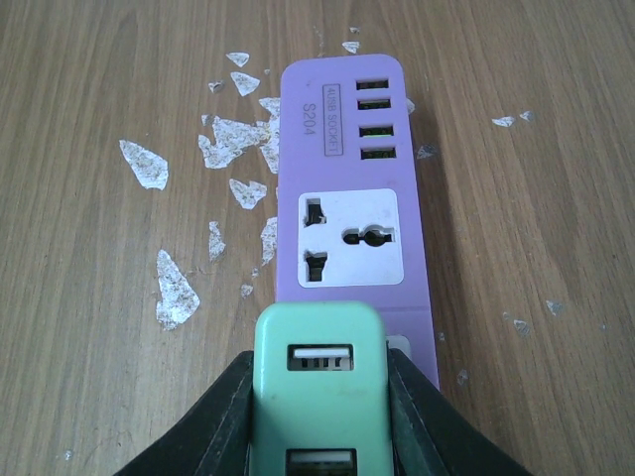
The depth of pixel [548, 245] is 15 cm.
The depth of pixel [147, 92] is 20 cm.
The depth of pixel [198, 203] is 17 cm.
